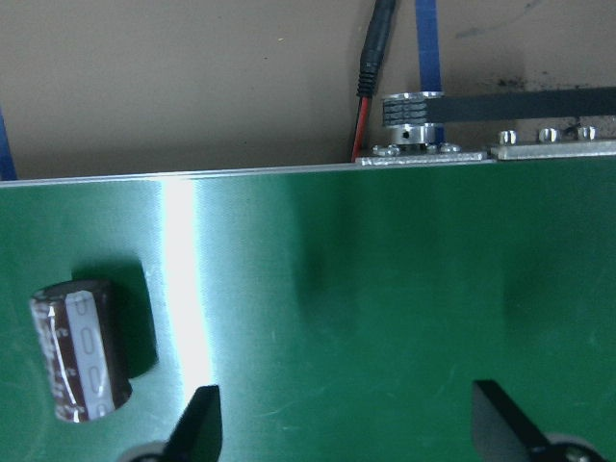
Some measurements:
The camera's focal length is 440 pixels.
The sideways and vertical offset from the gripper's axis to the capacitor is 10.8 centimetres left and 2.2 centimetres up.
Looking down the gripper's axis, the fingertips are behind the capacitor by 2.3 centimetres.
